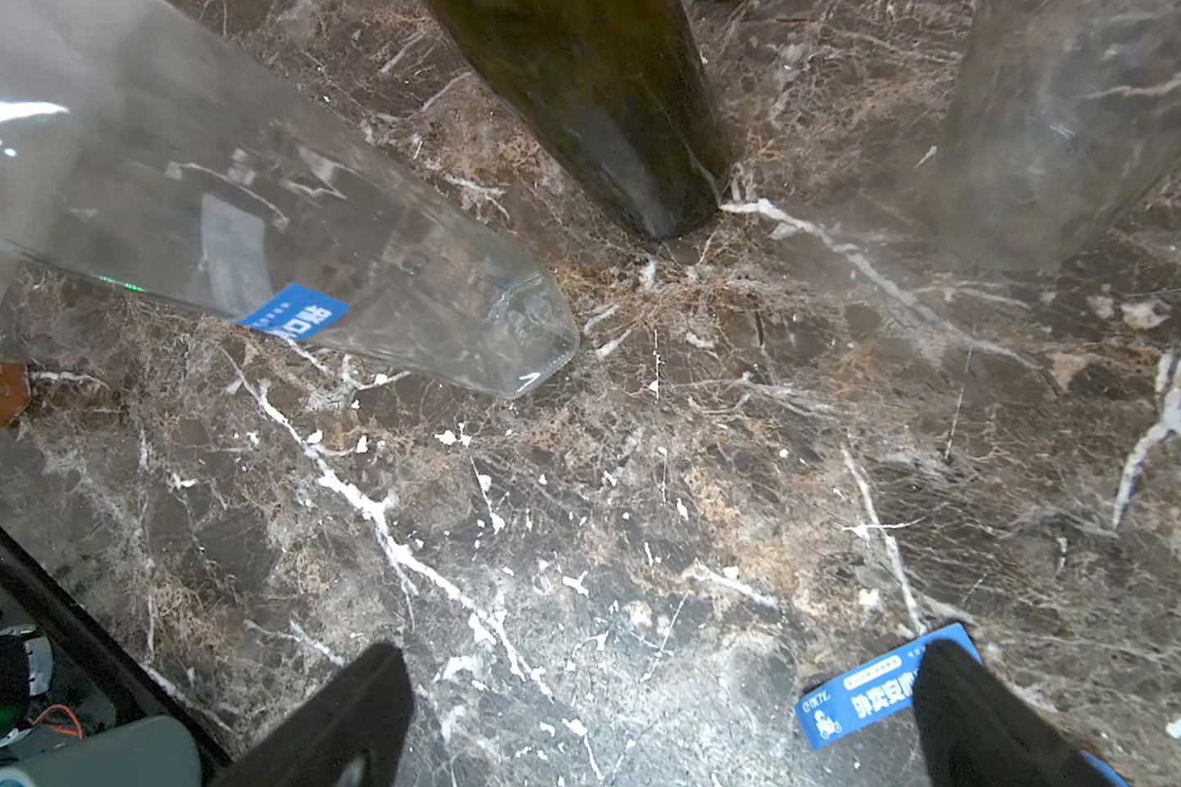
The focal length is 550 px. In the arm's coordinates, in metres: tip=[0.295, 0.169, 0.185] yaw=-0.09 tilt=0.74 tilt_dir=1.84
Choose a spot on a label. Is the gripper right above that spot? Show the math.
Label: pixel (298, 312)
Going straight down, the gripper lands at: (779, 560)
Error right in the image ≈ -0.129 m
Error up in the image ≈ 0.079 m
Image right, in the arm's axes = (cos(yaw), sin(yaw)) = (cos(-0.09), sin(-0.09)) = (0.996, -0.090)
Image up, in the arm's axes = (-sin(yaw), cos(yaw)) = (0.090, 0.996)
Move = error right · image right + error up · image up = -0.129 · (0.996, -0.090) + 0.079 · (0.090, 0.996) = (-0.121, 0.090) m
Goal = tip + move = (0.295, 0.169) + (-0.121, 0.090) = (0.174, 0.259) m
Length of the move = √((-0.121)² + 0.090²) = 0.151 m
Lined up (within 0.02 m)? 0.151 ≥ 0.02, so no
